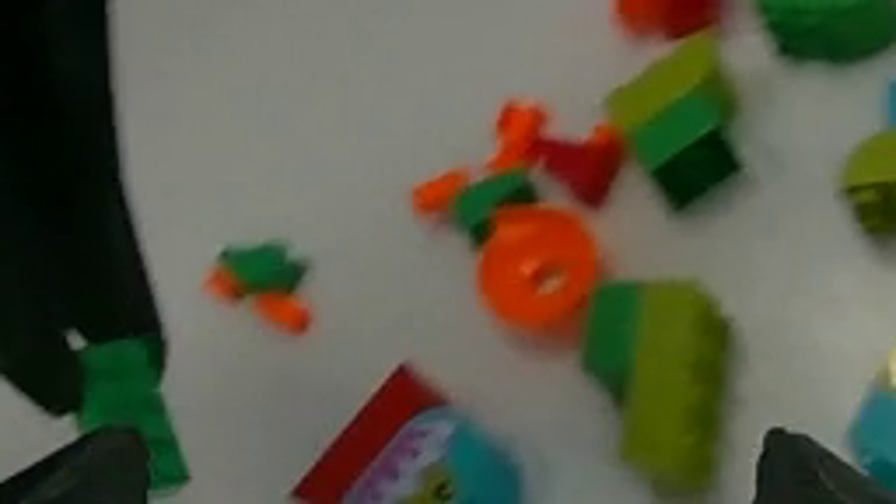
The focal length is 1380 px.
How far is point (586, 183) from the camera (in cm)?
51.3
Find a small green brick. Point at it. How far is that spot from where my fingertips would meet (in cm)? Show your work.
Where the fingertips would meet: pixel (446, 458), depth ≈ 14.9 cm
Small green brick: pixel (614, 320), depth ≈ 46.1 cm
Forward = object depth - fingertip depth = 46.1 - 14.9 = 31.2 cm
Right of the fingertips ≈ 4.5 cm
Down from the fingertips ≈ -0.8 cm
Straight-line distance = √(forward² + right² + down²) = √(31.2² + 4.5² + (-0.8)²) = 31.5 cm
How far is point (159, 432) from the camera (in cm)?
27.7
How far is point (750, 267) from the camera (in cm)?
48.2
